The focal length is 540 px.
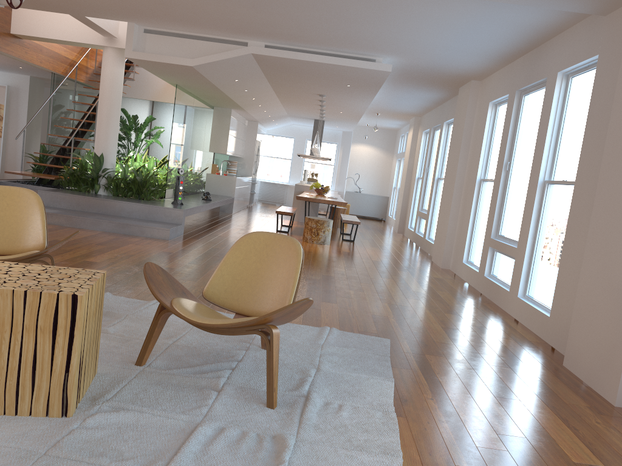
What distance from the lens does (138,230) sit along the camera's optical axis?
23.2ft

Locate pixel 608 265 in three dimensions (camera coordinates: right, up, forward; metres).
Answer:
(1.90, -0.21, 3.44)

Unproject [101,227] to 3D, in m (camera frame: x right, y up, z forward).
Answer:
(-2.75, 0.07, 7.07)

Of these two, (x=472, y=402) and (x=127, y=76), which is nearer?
(x=472, y=402)

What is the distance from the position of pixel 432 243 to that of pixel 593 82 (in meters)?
5.23

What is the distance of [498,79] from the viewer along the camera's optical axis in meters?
6.72

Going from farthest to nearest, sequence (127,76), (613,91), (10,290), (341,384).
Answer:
1. (127,76)
2. (613,91)
3. (341,384)
4. (10,290)

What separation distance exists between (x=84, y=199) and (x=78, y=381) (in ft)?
19.5

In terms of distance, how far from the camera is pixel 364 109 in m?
10.9

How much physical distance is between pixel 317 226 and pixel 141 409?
6.46 m

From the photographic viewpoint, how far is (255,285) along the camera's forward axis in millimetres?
3069

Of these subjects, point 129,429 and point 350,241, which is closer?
point 129,429

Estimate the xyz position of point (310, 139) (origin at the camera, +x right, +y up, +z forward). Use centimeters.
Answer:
(-1, 292, 1678)

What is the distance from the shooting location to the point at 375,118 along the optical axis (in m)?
13.7

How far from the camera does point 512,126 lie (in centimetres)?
607

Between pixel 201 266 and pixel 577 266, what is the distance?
355 centimetres

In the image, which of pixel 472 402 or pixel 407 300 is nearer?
pixel 472 402

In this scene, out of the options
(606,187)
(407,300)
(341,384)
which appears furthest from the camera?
(407,300)

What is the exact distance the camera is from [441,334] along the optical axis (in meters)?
4.24

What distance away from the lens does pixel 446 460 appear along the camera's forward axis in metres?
2.27

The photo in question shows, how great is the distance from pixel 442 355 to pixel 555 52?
3212mm

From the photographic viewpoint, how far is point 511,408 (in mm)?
2924

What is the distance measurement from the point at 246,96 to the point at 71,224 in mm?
4211
